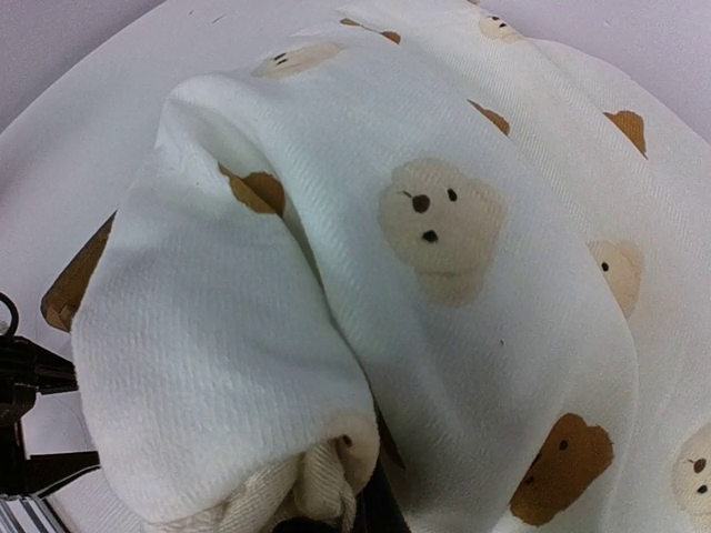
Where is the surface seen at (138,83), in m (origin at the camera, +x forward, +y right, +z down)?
(0.402, -0.270, -0.236)

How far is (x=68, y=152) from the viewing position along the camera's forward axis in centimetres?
36.3

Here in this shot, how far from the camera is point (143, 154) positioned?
1.160ft

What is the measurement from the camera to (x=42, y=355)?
5.45 inches

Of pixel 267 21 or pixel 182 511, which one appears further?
pixel 267 21

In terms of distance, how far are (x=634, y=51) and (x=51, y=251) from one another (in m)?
0.698

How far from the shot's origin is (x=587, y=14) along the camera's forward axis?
330 mm

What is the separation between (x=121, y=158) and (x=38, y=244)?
134 millimetres

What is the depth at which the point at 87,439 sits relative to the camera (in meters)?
0.250

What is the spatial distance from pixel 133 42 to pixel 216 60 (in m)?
0.180

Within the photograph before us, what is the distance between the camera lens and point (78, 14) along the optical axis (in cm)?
40.3

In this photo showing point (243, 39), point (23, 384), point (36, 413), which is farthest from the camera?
point (243, 39)

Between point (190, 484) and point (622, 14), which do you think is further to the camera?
point (622, 14)

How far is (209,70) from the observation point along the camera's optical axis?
1.316ft

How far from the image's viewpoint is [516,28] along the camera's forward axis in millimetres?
413

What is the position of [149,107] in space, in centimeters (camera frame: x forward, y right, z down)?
(38.2, -23.4, -18.9)

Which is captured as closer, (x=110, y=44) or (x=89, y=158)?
(x=89, y=158)

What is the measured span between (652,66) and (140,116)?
24.23 inches

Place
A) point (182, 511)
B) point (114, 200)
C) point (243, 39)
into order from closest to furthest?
point (182, 511), point (114, 200), point (243, 39)

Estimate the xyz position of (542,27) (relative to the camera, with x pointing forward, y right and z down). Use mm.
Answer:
(386, 254, -313)

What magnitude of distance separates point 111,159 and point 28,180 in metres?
0.139

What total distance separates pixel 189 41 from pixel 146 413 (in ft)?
1.755

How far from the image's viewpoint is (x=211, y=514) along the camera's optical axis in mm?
56
